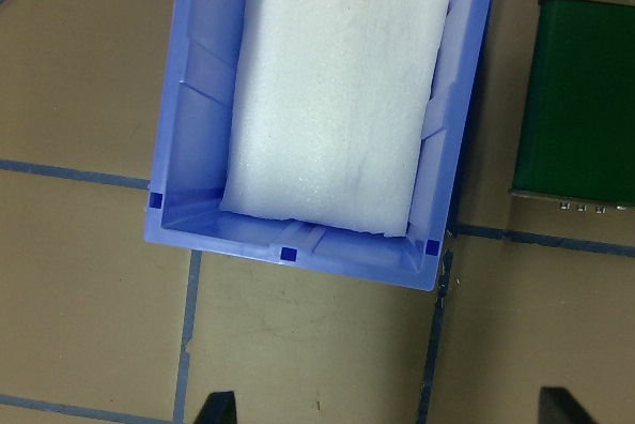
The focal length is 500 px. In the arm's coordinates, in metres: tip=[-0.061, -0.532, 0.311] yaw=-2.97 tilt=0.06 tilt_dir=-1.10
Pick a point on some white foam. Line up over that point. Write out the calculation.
White foam: at (340, 39)
Going straight down, the gripper lands at: (367, 265)
Offset right in the image ≈ -0.019 m
Offset up in the image ≈ 0.201 m
Image right, in the arm's axes = (cos(yaw), sin(yaw)) = (cos(-2.97), sin(-2.97)) = (-0.985, -0.171)
Image up, in the arm's axes = (-sin(yaw), cos(yaw)) = (0.171, -0.985)
Move = offset right × image right + offset up × image up = -0.019 × (-0.985, -0.171) + 0.201 × (0.171, -0.985) = (0.053, -0.195) m
New position = tip + move = (-0.061, -0.532) + (0.053, -0.195) = (-0.008, -0.727) m
Length of the move = √(0.053² + (-0.195)²) = 0.202 m
Already lined up (within 0.02 m)? 0.202 ≥ 0.02, so no
